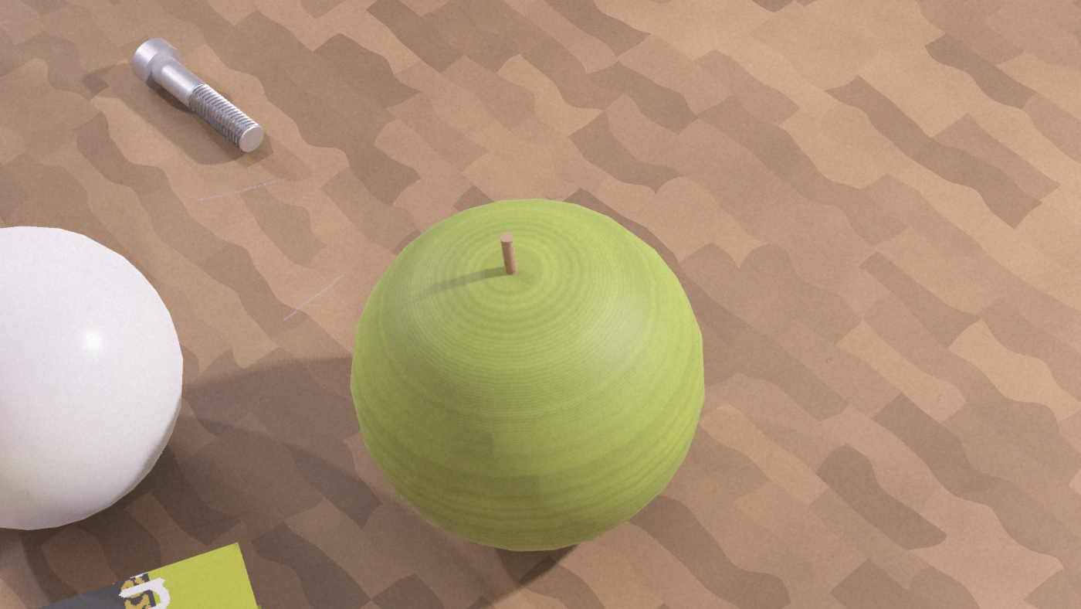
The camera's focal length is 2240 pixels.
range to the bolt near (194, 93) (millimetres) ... 581
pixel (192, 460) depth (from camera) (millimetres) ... 518
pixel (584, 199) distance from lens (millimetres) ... 558
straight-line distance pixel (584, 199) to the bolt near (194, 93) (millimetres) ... 107
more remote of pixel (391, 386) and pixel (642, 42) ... pixel (642, 42)
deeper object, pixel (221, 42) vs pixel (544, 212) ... pixel (221, 42)
